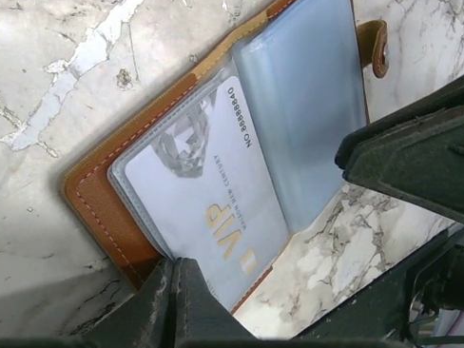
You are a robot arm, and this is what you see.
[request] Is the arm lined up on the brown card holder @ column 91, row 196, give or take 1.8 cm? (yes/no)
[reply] No.
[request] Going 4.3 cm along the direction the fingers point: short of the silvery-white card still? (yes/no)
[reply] No.
